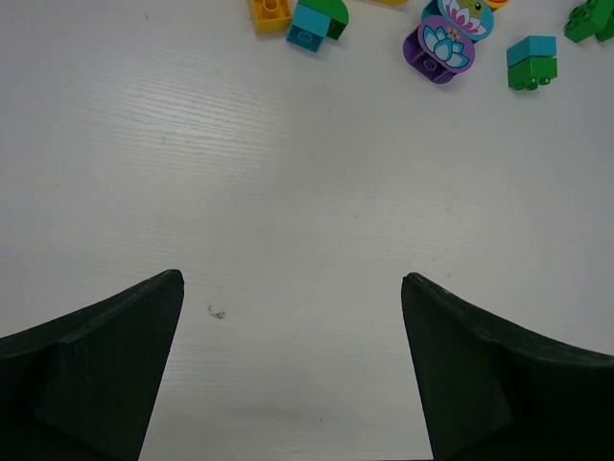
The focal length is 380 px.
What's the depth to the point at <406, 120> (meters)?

Estimated at 0.372 m.

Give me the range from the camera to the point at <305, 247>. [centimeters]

It's 35.3 cm away.

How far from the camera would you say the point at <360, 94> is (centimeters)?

Somewhere near 36.1 cm.

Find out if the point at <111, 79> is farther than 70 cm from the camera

No.

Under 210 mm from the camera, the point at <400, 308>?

No.

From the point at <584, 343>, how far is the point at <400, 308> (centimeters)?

~23.4 cm

